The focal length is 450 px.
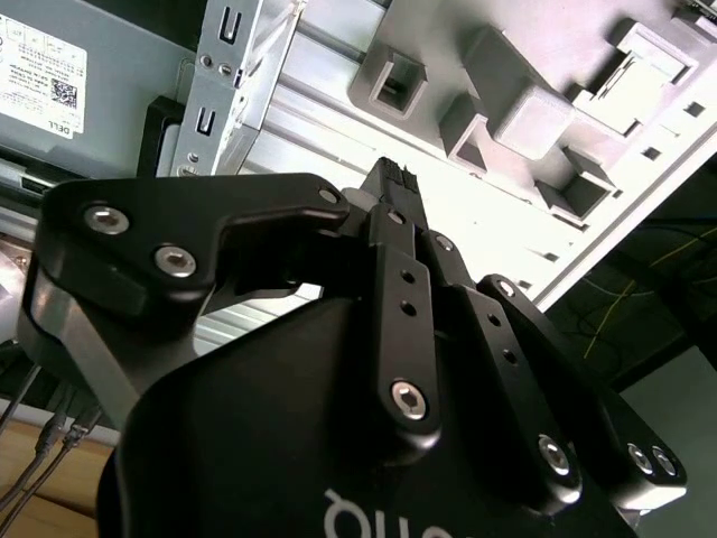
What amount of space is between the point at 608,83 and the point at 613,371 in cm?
177.5

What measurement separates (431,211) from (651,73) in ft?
0.61

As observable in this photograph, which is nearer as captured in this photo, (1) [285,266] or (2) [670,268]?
(1) [285,266]

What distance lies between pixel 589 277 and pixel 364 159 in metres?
1.35

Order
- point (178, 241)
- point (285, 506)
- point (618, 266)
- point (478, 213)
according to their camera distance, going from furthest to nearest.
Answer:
point (618, 266) > point (478, 213) > point (178, 241) > point (285, 506)

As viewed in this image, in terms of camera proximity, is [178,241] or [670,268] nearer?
[178,241]

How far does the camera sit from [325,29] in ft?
1.01

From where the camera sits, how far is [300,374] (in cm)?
7.4

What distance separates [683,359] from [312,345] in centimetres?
198.1

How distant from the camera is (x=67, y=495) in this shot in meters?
1.11

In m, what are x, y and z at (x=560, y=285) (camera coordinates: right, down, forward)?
(0.207, 0.018, 0.447)

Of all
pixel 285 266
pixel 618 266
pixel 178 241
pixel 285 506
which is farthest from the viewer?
pixel 618 266

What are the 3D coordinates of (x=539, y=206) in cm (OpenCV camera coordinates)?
(16.3, -5.4, 39.4)

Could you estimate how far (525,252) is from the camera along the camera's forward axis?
42.4 cm

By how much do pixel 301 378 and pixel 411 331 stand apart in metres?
0.02

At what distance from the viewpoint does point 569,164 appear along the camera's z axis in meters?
0.36

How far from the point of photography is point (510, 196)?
38.8 centimetres

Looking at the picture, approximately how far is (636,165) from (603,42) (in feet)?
0.37

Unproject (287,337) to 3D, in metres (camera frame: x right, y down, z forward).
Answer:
(-0.012, 0.012, 0.079)

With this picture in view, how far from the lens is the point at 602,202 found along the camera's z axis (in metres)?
0.34

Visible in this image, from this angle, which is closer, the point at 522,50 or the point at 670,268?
the point at 522,50

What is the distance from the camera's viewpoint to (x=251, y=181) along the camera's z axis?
4.21 inches

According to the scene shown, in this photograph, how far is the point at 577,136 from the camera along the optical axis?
0.34 metres
